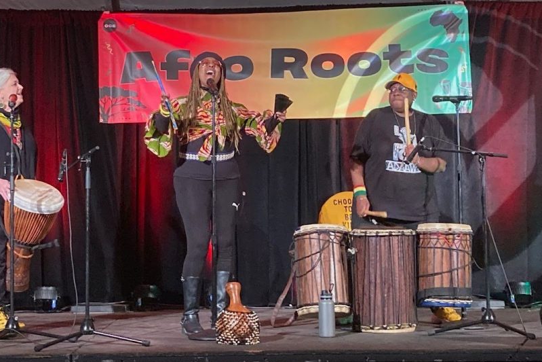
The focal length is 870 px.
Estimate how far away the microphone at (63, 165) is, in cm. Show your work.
Edges: (66, 149), (61, 182)
Real span parallel to the image plane: about 19.2 cm
Span in the image = sqrt((66 - 61)^2 + (182 - 149)^2) = 33 px
Distance = focal length * real span / span in the image = 870 * 19.2 / 33 = 506.2 cm
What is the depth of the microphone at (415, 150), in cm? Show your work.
Edges: (423, 140), (406, 162)
Real span parallel to the image plane: about 16.7 cm
Span in the image = sqrt((423 - 406)^2 + (162 - 140)^2) = 28 px
Distance = focal length * real span / span in the image = 870 * 16.7 / 28 = 518.9 cm
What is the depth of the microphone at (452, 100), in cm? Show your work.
Edges: (432, 100), (471, 100)
Real span parallel to the image plane: about 24.3 cm
Span in the image = 471 - 432 = 39 px
Distance = focal length * real span / span in the image = 870 * 24.3 / 39 = 542.1 cm
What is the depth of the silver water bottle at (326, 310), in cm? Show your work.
Edges: (325, 289), (327, 337)
Real span parallel to the image plane: about 28.9 cm
Span in the image = sqrt((327 - 325)^2 + (337 - 289)^2) = 48 px
Distance = focal length * real span / span in the image = 870 * 28.9 / 48 = 523.8 cm
